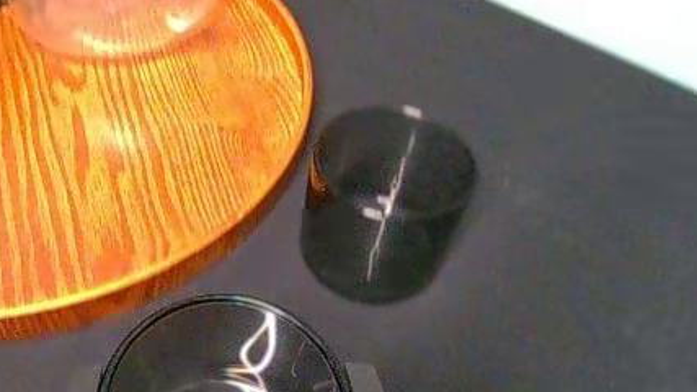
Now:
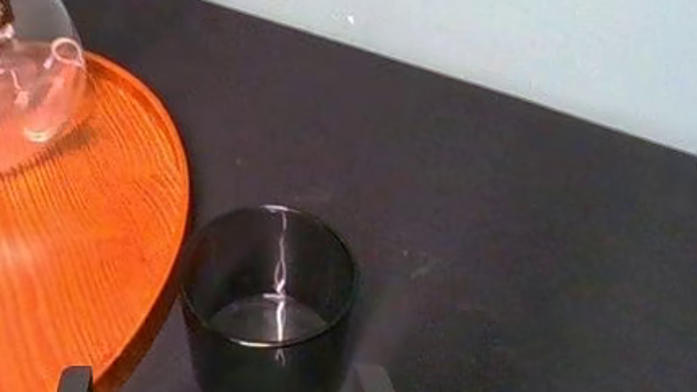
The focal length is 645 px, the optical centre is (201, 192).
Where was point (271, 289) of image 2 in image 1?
[386, 191]
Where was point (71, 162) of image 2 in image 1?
[199, 57]
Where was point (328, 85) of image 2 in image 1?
[450, 25]
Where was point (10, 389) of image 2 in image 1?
[135, 234]
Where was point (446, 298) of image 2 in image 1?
[541, 225]
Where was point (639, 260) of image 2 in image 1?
out of view
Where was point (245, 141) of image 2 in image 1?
[364, 62]
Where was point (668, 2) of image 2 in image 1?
out of view
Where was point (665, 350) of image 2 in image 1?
out of view
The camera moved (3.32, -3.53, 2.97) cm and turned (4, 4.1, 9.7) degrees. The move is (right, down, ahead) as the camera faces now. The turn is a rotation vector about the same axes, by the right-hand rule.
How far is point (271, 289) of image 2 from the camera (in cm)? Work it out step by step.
Same point in image 1: (386, 191)
Lens distortion: small
Corrected for the turn = (386, 191) rotated by (-4, -4.1, -9.7) degrees = (338, 209)
Parallax in y = 209 - 289 = -80 px
Pixels from centre = 209 - 192 = 17 px
Depth = (focal length * move down - pixels from centre * move ahead) / parallax = (645 * (-3.53) - 17 * 2.97) / (-80) = (-2276.85 - 50.49) / (-80) = -2327.34 / (-80) = 29.1 cm
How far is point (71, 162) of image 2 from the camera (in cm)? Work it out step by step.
Same point in image 1: (199, 57)
Lens distortion: small
Corrected for the turn = (199, 57) rotated by (-4, -4.1, -9.7) degrees = (134, 109)
Parallax in x = 134 - 71 = 63 px
Pixels from centre = 134 - 201 = -67 px
Depth = (focal length * move right - pixels from centre * move ahead) / parallax = (645 * 3.32 - (-67) * 2.97) / 63 = (2141.4 - (-198.99)) / 63 = 2340.39 / 63 = 37.1 cm
